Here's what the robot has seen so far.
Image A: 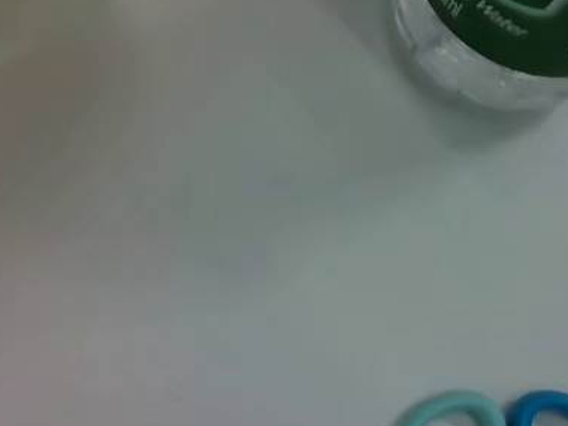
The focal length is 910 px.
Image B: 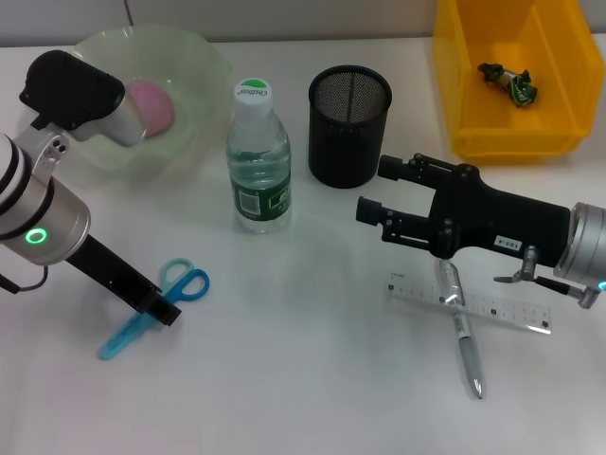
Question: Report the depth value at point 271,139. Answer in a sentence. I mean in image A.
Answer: Seen from the camera, point 271,139 lies at a depth of 21.7 cm.

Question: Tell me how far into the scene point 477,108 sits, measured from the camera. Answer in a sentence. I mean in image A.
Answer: Seen from the camera, point 477,108 lies at a depth of 22.5 cm.

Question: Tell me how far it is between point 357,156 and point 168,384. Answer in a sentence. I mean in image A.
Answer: Between point 357,156 and point 168,384, the distance is 6.9 cm.

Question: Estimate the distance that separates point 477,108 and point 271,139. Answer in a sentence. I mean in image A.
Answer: Between point 477,108 and point 271,139, the distance is 5.2 cm.

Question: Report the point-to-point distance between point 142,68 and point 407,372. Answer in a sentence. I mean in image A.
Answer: The direct distance between point 142,68 and point 407,372 works out to 9.4 cm.

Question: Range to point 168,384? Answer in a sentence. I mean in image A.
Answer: Looking through the camera, point 168,384 is about 19.9 cm away.

